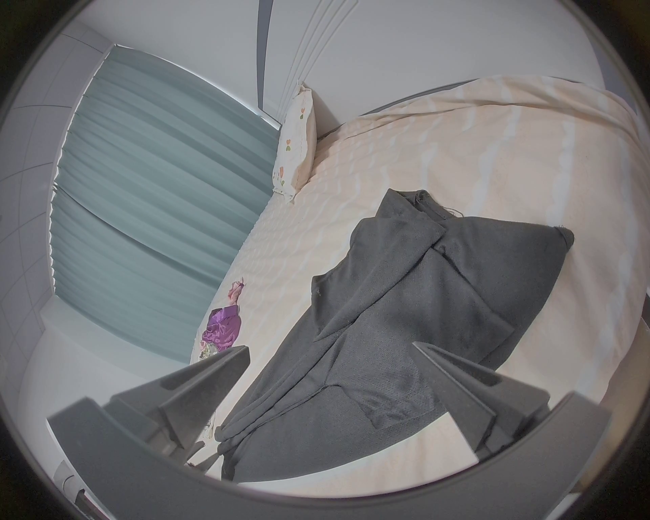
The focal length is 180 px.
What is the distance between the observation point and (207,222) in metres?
1.41

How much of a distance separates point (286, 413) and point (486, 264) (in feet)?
0.91

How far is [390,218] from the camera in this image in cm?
19.7

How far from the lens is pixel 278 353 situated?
257mm

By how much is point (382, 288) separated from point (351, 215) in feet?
0.56

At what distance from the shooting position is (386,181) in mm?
255

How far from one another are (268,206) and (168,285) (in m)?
1.50

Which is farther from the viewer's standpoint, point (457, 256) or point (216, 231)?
point (216, 231)

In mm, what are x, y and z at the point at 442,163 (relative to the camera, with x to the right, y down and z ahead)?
(142, -117, 171)

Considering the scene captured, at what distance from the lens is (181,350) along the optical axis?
1.86m

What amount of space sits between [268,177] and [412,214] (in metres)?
1.58

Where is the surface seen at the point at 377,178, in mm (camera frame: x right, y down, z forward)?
(92, -141, 279)

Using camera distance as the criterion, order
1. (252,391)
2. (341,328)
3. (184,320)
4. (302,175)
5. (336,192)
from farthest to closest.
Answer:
(184,320) → (302,175) → (336,192) → (252,391) → (341,328)

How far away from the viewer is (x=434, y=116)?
0.23 metres

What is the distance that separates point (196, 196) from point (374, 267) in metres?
1.70

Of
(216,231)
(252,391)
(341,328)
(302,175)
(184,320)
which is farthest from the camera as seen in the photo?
(184,320)

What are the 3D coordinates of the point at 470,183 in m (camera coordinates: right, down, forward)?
(0.148, -0.078, 0.137)

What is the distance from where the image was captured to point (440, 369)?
0.06 meters

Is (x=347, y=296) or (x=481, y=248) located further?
(x=347, y=296)

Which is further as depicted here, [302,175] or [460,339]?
[302,175]

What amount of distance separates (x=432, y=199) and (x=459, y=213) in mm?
40

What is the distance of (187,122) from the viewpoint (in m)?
0.96

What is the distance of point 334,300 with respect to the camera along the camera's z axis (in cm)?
21.6
